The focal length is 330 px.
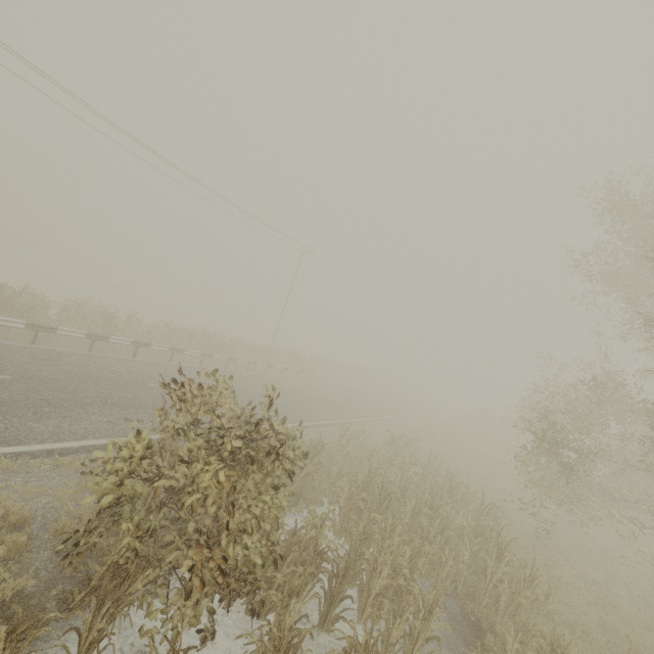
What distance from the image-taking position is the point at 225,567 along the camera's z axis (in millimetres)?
4754

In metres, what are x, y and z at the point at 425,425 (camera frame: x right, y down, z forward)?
(8.61, 8.61, 28.55)

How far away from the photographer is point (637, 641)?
821 cm

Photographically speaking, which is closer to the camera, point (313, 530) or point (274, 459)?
point (274, 459)

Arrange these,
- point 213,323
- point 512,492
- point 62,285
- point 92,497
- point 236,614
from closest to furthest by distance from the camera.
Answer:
1. point 92,497
2. point 236,614
3. point 512,492
4. point 62,285
5. point 213,323

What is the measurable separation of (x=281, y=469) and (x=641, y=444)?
11991 millimetres

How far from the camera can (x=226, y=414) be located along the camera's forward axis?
628 cm

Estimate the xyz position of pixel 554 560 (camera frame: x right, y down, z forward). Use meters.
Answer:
(7.91, 8.13, 11.38)

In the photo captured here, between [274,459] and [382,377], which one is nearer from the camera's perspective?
[274,459]

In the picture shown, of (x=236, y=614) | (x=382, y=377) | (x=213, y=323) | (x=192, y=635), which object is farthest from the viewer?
(x=382, y=377)

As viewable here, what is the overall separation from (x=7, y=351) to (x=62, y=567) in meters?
9.45

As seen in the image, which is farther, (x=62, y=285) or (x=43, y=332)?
(x=62, y=285)

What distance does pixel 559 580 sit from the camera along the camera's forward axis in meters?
10.9

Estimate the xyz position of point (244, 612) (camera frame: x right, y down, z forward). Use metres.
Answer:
(-1.42, 4.94, 5.66)

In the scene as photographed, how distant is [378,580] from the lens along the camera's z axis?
641cm

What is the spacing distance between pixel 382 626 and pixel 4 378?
1138 centimetres

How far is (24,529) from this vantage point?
5.33m
